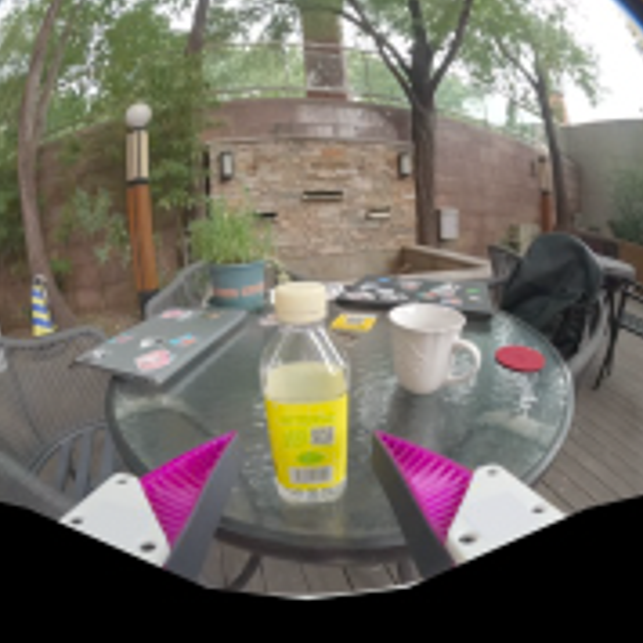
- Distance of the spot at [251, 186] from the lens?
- 3.24 m
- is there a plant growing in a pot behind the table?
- yes, there's a leafy green plant in a pot behind the table.
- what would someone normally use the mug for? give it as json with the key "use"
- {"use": "drinking hot drinks like coffee or tea"}
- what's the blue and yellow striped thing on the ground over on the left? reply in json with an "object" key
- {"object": "traffic cone"}
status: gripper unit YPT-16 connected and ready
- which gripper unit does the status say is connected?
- unit YPT-16
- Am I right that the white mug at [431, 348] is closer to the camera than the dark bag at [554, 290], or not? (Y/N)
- Y
